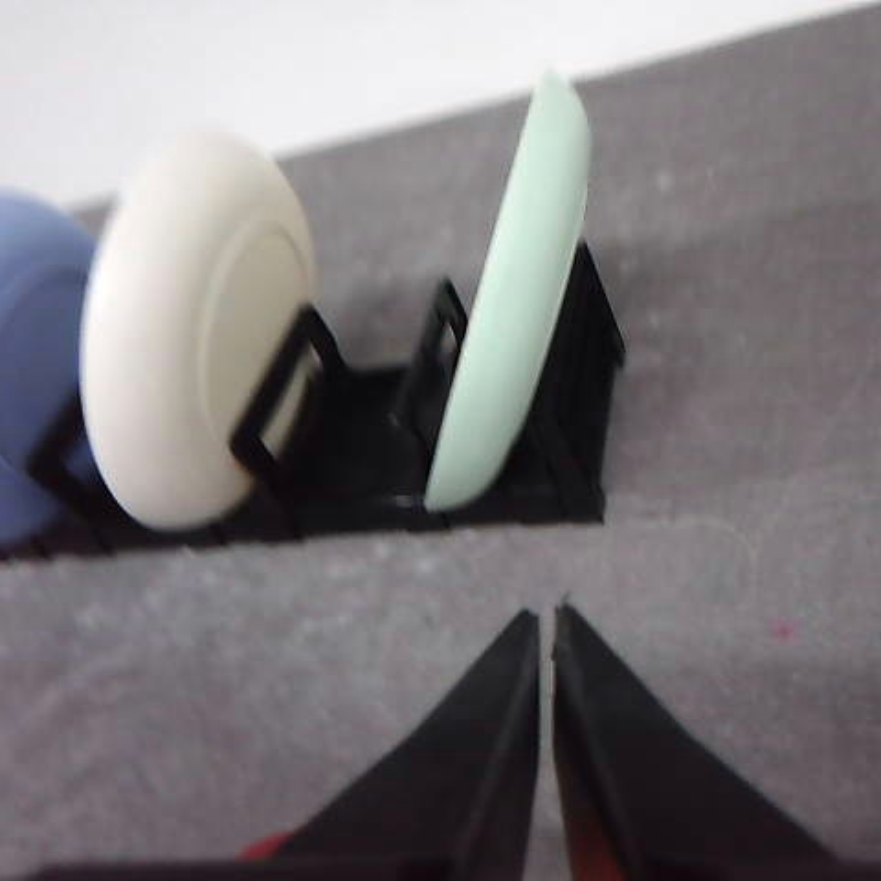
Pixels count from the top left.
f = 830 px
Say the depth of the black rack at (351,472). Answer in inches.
Close to 18.1 in.

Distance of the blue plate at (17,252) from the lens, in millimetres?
I'd say 418 mm.

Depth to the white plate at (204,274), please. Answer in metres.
The white plate at (204,274) sits about 0.353 m away.

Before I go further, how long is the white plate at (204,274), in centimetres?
It's 17.4 cm long.

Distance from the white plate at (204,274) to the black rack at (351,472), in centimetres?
My estimate is 14.3 cm.

